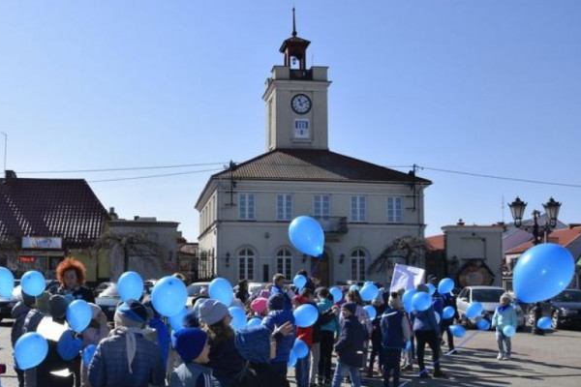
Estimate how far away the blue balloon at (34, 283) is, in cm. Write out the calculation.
Edges: (33, 270), (33, 296)
Physical size ~ 30.8 cm
Apparent size = 296 - 270 = 26 px
Focal length ~ 740 px
Depth = focal length * physical size / apparent size = 740 * 30.8 / 26 = 876.6 cm
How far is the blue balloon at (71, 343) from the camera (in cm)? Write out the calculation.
Edges: (69, 329), (69, 361)
Physical size ~ 32.6 cm
Apparent size = 361 - 329 = 32 px
Depth = focal length * physical size / apparent size = 740 * 32.6 / 32 = 753.9 cm
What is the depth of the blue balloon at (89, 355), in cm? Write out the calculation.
Edges: (92, 344), (84, 366)
Physical size ~ 23.2 cm
Apparent size = sqrt((92 - 84)**2 + (366 - 344)**2) = 23 px
Depth = focal length * physical size / apparent size = 740 * 23.2 / 23 = 746.4 cm
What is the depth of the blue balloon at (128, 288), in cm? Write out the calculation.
Edges: (129, 271), (129, 300)
Physical size ~ 32.0 cm
Apparent size = 300 - 271 = 29 px
Depth = focal length * physical size / apparent size = 740 * 32.0 / 29 = 816.6 cm
